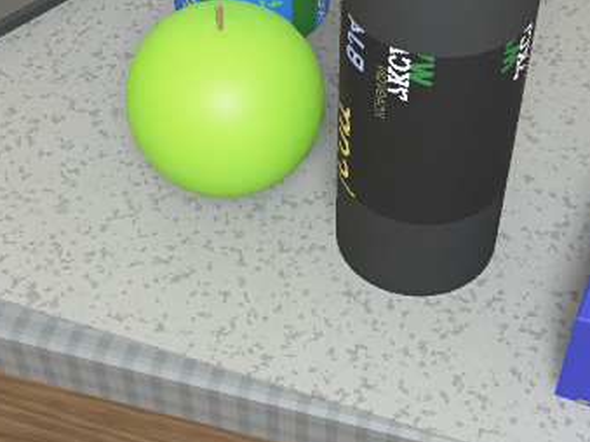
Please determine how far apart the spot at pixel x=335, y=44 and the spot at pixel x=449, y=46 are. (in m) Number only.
0.182
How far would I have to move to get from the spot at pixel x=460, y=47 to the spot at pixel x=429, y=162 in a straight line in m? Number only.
0.048
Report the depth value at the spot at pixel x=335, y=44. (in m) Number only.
0.536
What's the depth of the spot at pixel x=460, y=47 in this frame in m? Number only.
0.358
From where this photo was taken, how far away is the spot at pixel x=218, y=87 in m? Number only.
0.430
